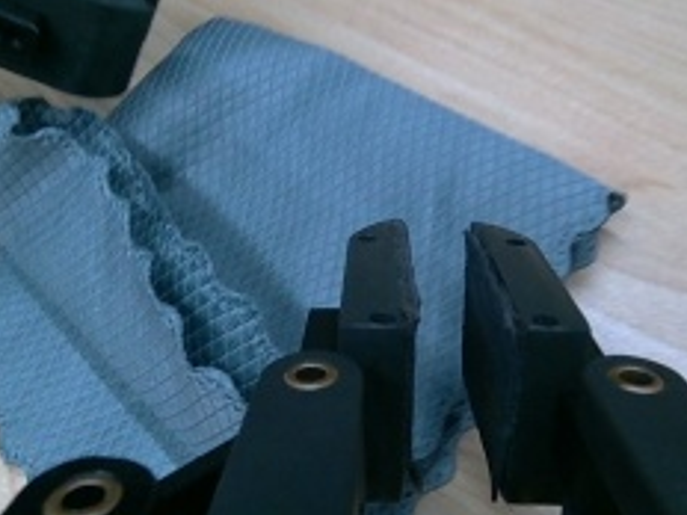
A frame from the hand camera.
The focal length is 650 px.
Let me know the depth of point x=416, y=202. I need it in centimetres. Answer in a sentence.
From the look of it, point x=416, y=202 is 13.5 cm from the camera.
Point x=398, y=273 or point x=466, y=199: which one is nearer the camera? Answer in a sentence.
Out of point x=398, y=273 and point x=466, y=199, closest to the camera is point x=398, y=273.
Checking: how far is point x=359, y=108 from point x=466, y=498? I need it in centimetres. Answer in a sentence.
The Euclidean distance from point x=359, y=108 to point x=466, y=498 measures 9.2 cm.
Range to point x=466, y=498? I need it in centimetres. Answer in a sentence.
The distance from the camera to point x=466, y=498 is 11.4 cm.
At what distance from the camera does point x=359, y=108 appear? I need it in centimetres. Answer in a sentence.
The estimated depth of point x=359, y=108 from the camera is 15.7 cm.
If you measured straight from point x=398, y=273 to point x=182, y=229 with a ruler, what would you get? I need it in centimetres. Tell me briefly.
Straight-line distance, point x=398, y=273 to point x=182, y=229: 8.4 cm.
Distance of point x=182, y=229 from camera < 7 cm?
no
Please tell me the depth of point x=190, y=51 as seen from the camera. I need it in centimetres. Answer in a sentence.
Relative to the camera, point x=190, y=51 sits at a depth of 17.1 cm.
